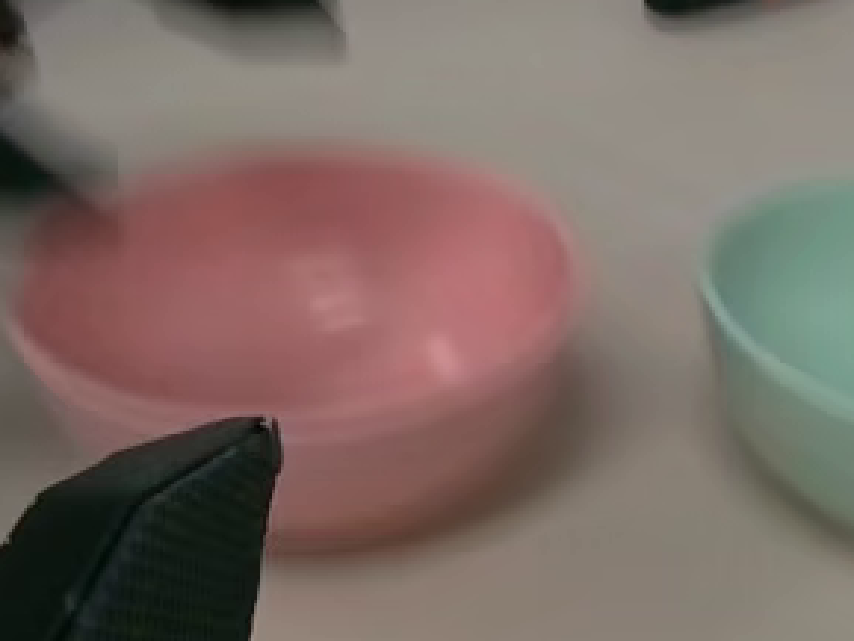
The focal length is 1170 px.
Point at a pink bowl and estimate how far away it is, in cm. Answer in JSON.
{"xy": [299, 302], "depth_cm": 33.1}
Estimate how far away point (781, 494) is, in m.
0.291
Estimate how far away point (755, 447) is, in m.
0.284
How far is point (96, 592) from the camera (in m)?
0.067
